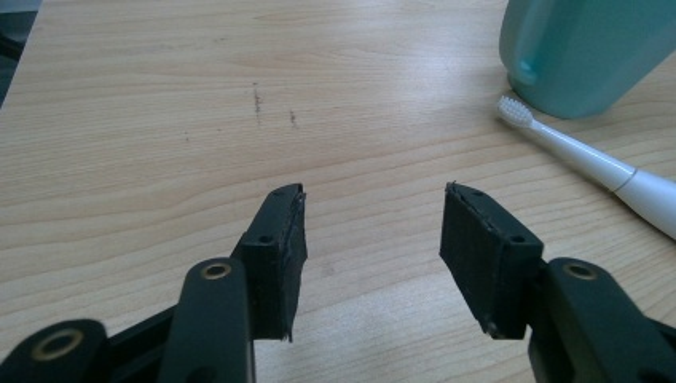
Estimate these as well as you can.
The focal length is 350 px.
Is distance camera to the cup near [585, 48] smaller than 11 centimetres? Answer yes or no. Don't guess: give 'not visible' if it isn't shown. no
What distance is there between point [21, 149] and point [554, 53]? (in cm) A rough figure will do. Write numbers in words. thirty-one centimetres
